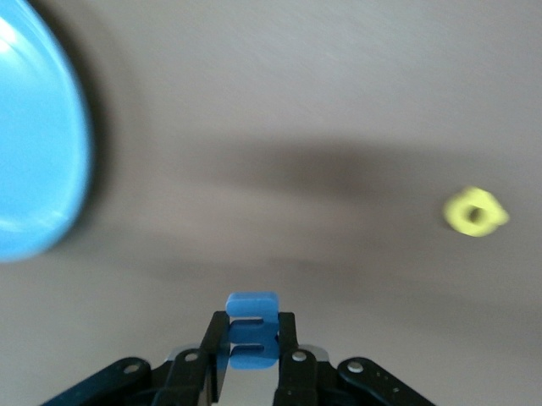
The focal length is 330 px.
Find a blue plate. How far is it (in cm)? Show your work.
Pixel: (46, 148)
Opposite edges: (45, 24), (45, 249)
Size in pixels = 249 - 24 = 225 px
Actual size ≈ 14.8 cm
Distance = focal length × actual size / size in pixels = 330 × 14.8 / 225 = 21.7 cm
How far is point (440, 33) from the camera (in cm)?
17.0
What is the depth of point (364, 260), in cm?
21.7
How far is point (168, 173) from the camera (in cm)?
22.1
